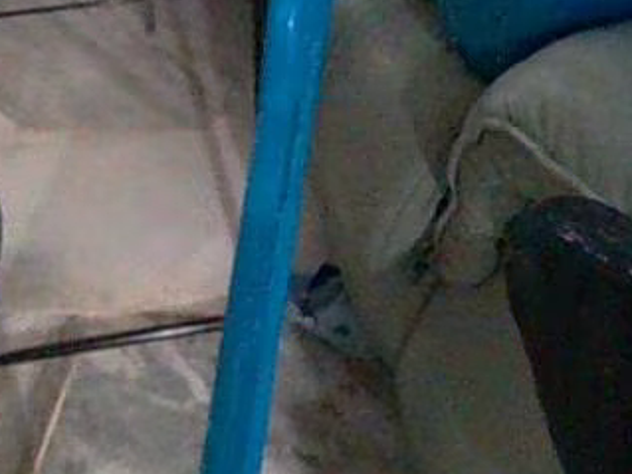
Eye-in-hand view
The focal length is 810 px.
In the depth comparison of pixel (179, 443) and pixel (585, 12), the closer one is pixel (585, 12).
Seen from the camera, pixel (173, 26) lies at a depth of 122.4cm.
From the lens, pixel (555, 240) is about 9.5cm away.
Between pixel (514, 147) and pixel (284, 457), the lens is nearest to pixel (514, 147).
